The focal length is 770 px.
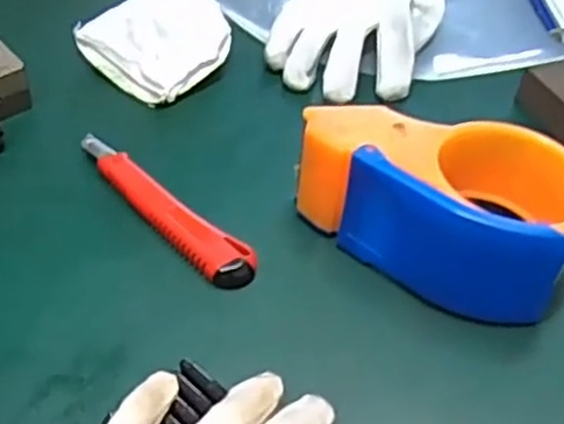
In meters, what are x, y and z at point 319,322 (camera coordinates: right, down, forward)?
(0.017, 0.051, 0.356)

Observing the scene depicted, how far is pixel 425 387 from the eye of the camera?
33.6 centimetres

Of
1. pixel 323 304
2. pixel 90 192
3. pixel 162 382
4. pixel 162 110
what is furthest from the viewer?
pixel 162 110

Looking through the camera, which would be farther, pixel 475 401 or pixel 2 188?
pixel 2 188

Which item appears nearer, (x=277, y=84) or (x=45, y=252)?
(x=45, y=252)

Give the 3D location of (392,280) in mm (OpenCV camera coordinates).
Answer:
(53, 33, 373)

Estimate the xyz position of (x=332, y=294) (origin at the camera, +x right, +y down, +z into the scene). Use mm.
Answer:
(24, 39, 368)

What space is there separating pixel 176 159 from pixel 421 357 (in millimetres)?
183

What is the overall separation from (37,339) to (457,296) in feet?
0.64

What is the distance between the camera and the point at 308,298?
36.7cm

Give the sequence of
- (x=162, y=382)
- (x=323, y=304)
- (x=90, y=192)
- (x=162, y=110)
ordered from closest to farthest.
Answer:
(x=162, y=382) → (x=323, y=304) → (x=90, y=192) → (x=162, y=110)

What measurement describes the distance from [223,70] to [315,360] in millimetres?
227

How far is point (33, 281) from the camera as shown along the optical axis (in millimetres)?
372

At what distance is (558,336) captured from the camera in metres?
0.36

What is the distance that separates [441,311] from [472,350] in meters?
0.02

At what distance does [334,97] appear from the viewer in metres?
0.48

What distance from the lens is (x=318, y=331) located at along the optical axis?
13.85 inches

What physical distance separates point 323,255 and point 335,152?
5.5 centimetres

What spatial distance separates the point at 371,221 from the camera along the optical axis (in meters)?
0.37

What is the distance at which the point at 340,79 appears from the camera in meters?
0.48

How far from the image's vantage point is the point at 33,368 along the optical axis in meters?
0.34

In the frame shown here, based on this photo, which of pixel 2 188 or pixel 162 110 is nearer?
pixel 2 188

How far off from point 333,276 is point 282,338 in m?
0.04
